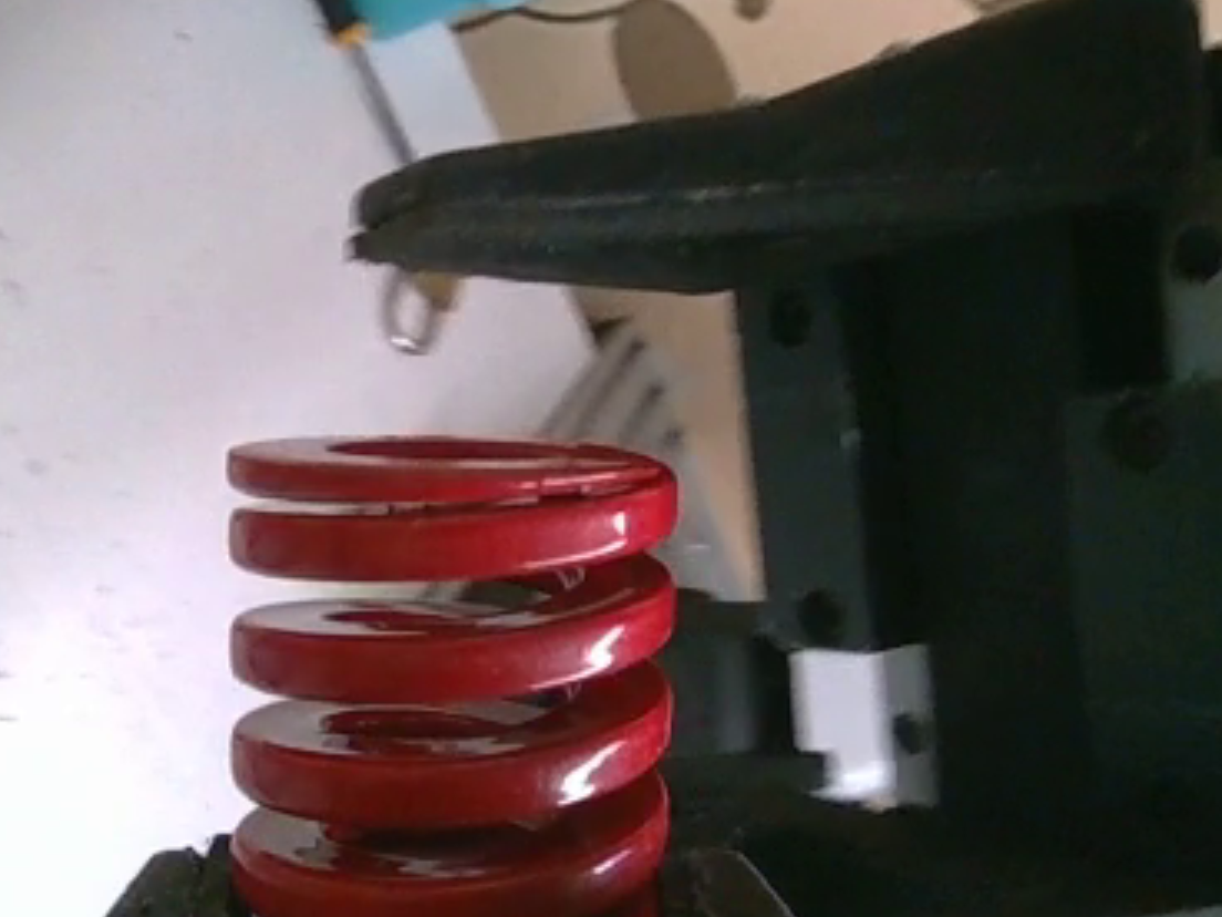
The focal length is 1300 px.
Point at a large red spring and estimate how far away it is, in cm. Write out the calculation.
Location: (456, 835)
Opposite edges: (234, 845), (662, 845)
Span in the image = 662 - 234 = 428 px
True span ≈ 2.9 cm
Distance = focal length × true span / span in the image = 1300 × 2.9 / 428 = 8.8 cm
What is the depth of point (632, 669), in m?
0.095
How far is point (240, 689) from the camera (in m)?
0.443
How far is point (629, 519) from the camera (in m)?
0.089
